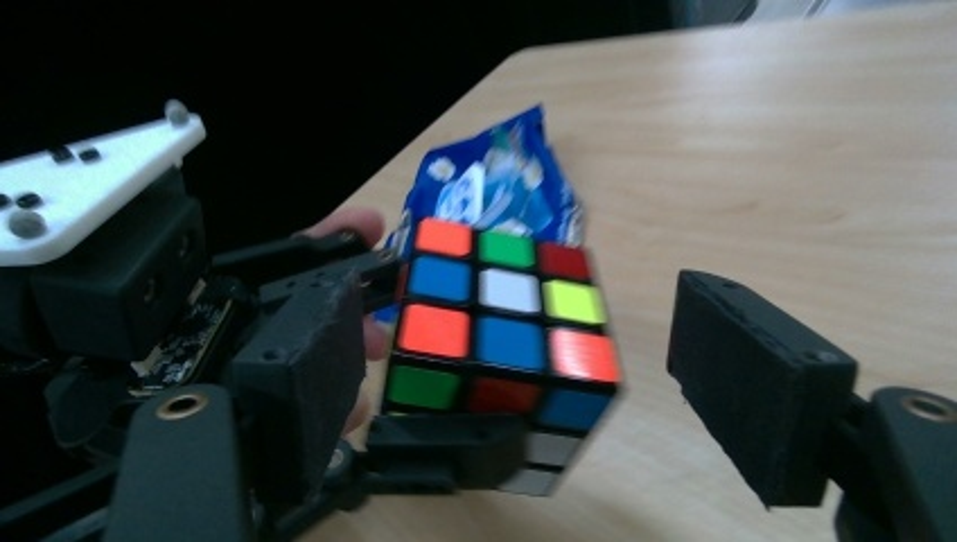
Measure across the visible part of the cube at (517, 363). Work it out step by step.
Physical size ≈ 5.6 cm
Opposite edges: (394, 339), (622, 384)
Apparent size = √((622 − 394)² + (384 − 339)²) = 232 px
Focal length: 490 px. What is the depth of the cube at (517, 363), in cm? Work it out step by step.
Distance = focal length × physical size / apparent size = 490 × 5.6 / 232 = 11.8 cm
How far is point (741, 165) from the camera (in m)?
0.319
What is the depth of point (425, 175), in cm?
41.1
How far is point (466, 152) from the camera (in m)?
0.400
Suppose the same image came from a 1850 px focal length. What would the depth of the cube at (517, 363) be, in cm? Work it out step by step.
Distance = focal length × physical size / apparent size = 1850 × 5.6 / 232 = 44.7 cm
